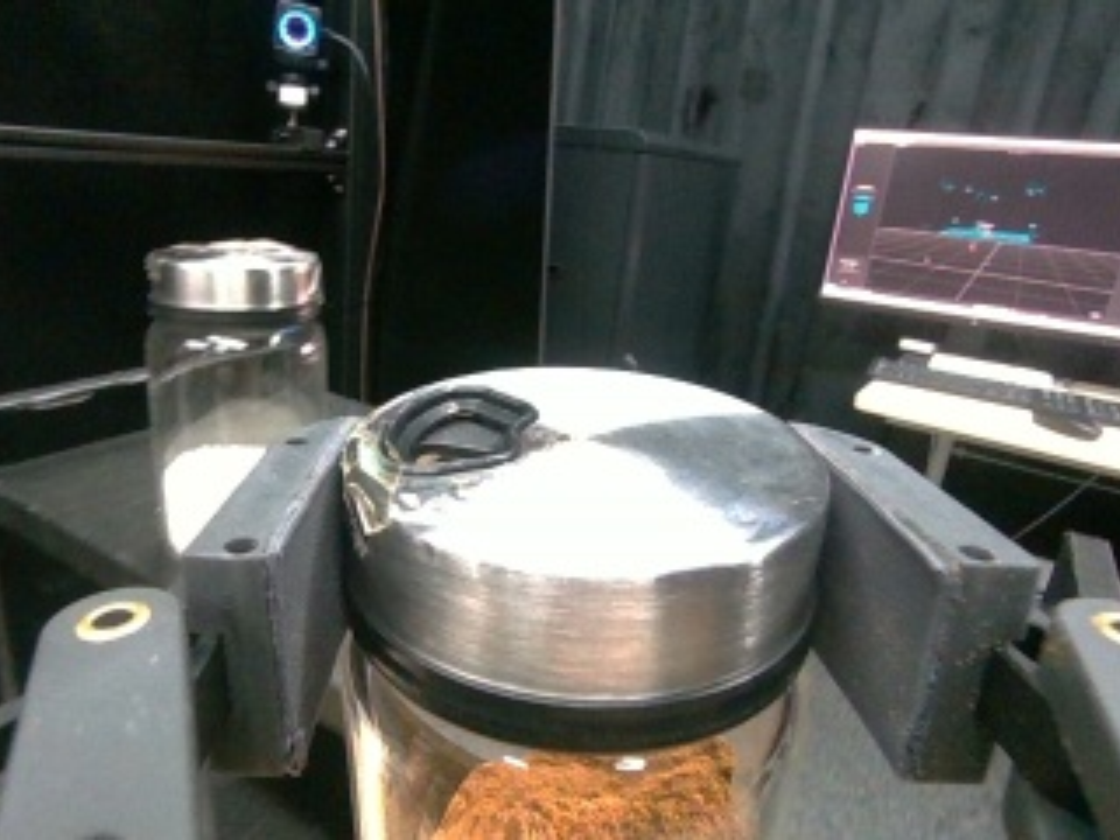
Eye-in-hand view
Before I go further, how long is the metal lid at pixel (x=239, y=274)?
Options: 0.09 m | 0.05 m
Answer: 0.05 m
